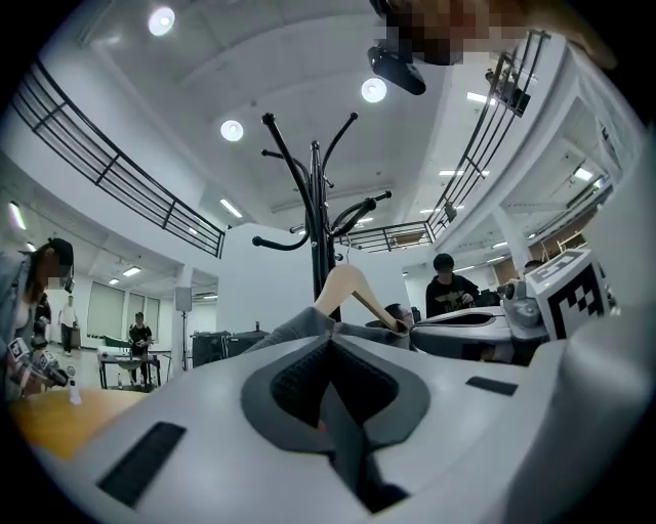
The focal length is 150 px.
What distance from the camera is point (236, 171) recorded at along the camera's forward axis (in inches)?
147.10

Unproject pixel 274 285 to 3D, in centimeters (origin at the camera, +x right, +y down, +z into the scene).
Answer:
(-101.0, 46.0, 281.8)

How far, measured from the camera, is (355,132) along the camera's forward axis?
329.8 cm

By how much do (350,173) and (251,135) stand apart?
124.54 inches

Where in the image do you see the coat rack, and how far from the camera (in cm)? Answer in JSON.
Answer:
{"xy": [316, 205], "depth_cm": 33.6}

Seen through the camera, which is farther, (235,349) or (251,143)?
(251,143)

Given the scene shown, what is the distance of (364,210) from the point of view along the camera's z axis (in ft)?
0.797

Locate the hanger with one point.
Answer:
(349,292)

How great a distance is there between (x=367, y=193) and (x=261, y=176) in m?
3.824

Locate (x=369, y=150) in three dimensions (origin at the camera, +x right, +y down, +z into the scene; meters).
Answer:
(1.225, -3.204, 3.814)

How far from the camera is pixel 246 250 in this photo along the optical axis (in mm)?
3257

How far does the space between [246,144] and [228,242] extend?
2.605 m

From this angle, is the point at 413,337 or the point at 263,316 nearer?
the point at 413,337

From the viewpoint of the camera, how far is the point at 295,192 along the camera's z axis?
521.8 centimetres

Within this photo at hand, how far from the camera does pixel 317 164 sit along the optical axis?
1.326ft

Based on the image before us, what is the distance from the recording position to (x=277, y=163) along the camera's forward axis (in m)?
4.010

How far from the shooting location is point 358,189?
17.796ft

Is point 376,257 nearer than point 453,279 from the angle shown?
No

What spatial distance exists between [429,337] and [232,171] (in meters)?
5.266
